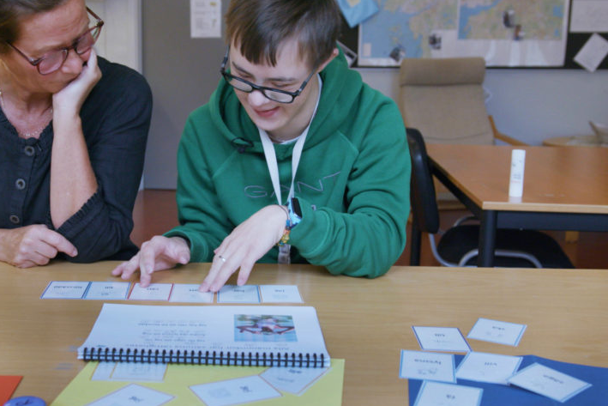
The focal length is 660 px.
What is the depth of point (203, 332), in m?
0.928
